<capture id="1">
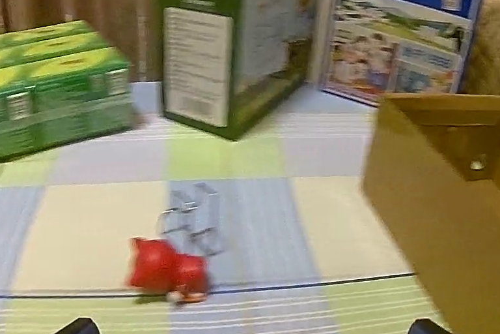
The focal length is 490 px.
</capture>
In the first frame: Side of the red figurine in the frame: left.
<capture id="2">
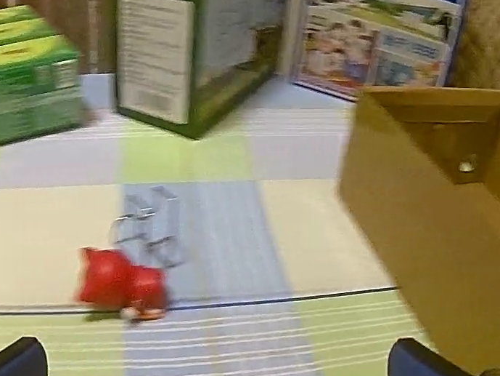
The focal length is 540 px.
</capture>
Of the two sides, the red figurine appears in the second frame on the left.
